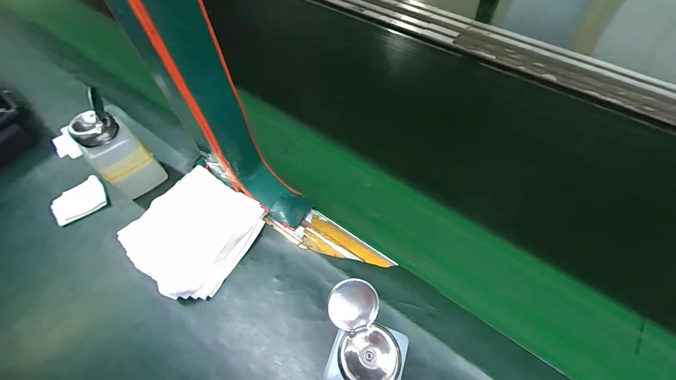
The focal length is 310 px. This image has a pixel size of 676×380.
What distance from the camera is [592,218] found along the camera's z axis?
50.5 centimetres

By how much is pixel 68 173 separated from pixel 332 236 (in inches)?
14.65

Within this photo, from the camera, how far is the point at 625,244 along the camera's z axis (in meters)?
0.493

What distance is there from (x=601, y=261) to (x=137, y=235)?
677 millimetres

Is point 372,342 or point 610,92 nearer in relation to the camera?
point 372,342

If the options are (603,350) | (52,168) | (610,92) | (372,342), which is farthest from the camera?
(610,92)

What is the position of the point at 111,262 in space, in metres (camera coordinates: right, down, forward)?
(-0.245, 0.079, 0.333)

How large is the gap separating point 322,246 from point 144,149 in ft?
0.764

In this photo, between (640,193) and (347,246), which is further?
(640,193)

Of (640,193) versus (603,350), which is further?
(640,193)

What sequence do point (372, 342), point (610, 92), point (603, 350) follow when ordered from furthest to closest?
point (610, 92) → point (603, 350) → point (372, 342)

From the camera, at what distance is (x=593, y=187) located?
495mm

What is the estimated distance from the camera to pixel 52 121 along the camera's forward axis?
0.473 m

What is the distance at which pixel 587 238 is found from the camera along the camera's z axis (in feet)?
1.675

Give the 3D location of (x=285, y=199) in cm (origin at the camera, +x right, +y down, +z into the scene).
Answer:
(-6.2, 1.1, 36.3)

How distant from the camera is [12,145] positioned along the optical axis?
1.301ft

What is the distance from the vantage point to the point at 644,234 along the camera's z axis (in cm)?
48.0

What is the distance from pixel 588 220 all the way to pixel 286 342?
20.45 inches

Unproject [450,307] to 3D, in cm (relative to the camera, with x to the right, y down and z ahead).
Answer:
(11.0, 11.5, 30.1)

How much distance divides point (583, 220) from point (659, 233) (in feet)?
0.312

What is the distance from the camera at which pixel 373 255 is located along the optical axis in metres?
0.339

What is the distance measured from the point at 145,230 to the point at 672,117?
2.311 ft

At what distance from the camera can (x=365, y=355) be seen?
19.8cm
